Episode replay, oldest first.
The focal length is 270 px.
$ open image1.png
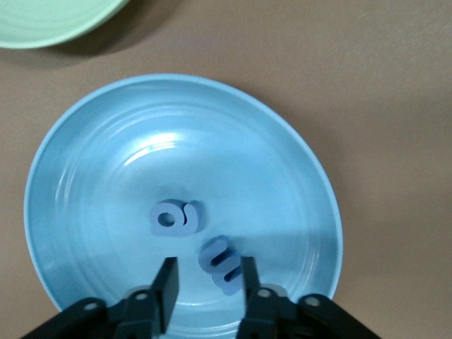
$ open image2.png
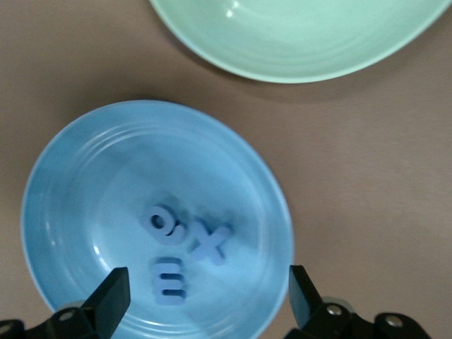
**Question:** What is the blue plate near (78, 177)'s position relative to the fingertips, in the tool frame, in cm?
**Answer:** Left: 10.7cm, up: 4.8cm, forward: 5.8cm

